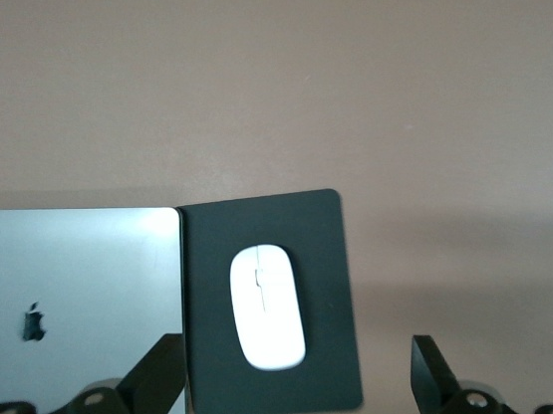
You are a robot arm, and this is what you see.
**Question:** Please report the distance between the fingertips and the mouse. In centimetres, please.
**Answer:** From the end effector fingertips to the mouse it is 19.0 cm.

